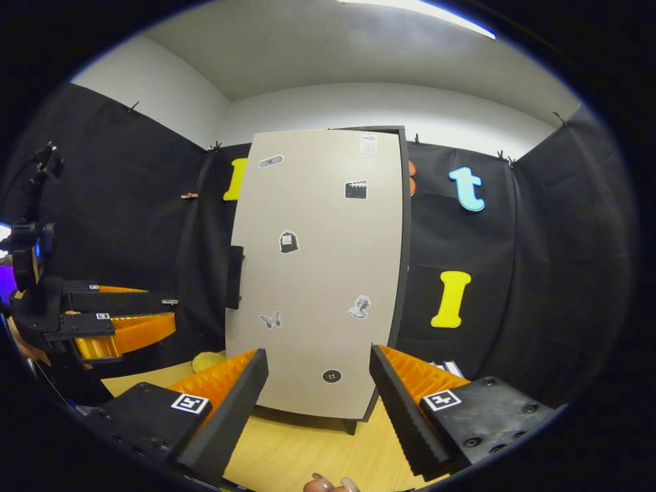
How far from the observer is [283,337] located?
408 millimetres

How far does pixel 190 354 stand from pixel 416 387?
4.446 ft

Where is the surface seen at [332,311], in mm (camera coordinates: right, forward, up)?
(10, 403, -143)

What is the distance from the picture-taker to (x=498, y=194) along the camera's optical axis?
88.6cm

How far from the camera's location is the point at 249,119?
1.495m

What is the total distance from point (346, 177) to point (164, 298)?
113.8cm

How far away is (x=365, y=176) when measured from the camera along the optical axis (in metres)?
0.437

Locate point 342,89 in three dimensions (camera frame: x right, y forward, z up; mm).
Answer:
(148, 1428, 1527)

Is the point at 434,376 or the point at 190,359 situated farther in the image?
the point at 190,359

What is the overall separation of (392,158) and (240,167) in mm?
1015

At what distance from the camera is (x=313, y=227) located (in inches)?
17.12

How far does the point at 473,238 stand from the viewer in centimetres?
88.7

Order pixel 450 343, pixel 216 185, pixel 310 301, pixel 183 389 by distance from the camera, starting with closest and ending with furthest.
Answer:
pixel 183 389 → pixel 310 301 → pixel 450 343 → pixel 216 185

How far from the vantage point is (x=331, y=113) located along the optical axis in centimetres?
135.7

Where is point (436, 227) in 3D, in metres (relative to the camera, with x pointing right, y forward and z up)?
(0.508, 0.928, 0.097)

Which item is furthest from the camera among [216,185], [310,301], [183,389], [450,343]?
[216,185]

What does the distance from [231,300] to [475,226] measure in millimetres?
1066

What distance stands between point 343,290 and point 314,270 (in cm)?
7.1

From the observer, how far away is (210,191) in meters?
1.152

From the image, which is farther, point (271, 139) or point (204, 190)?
point (204, 190)

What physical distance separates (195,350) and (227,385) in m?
1.275

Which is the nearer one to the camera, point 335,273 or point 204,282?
point 335,273

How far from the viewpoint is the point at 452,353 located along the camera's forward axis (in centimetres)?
82.2
